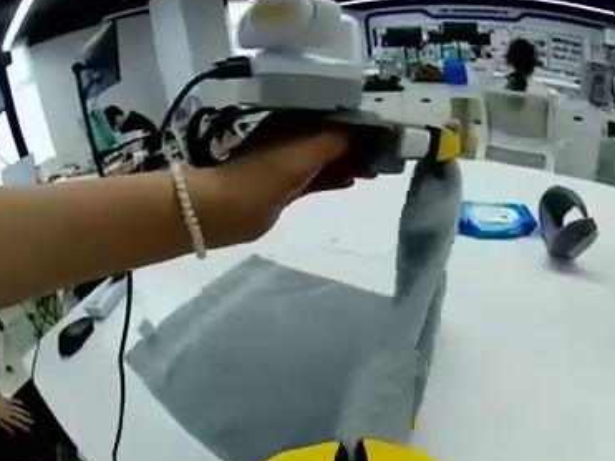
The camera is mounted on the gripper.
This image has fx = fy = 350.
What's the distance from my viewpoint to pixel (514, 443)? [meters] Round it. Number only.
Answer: 0.28
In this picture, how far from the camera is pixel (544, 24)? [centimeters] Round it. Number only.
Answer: 426
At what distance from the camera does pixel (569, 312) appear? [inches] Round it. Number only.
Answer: 17
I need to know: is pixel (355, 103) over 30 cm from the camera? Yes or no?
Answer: no
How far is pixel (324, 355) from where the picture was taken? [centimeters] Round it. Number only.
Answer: 46
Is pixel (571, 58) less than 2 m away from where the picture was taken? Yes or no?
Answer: no
